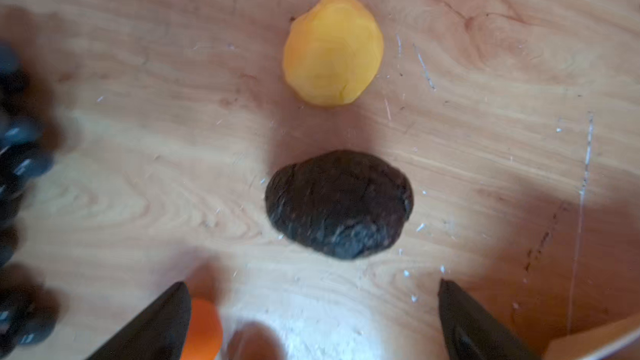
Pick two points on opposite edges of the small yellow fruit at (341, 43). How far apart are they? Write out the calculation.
True size ≈ 5.4 cm
Opposite edges: (293, 89), (372, 15)
Apparent size = sqrt((372 - 293)^2 + (89 - 15)^2) = 108 px
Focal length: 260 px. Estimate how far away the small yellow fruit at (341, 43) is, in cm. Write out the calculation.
Depth = focal length * true size / apparent size = 260 * 5.4 / 108 = 13.0 cm
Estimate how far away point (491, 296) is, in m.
0.189
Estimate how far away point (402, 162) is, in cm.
18.2
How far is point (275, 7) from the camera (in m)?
0.173
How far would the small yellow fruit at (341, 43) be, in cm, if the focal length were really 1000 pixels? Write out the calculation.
Depth = focal length * true size / apparent size = 1000 * 5.4 / 108 = 50.0 cm
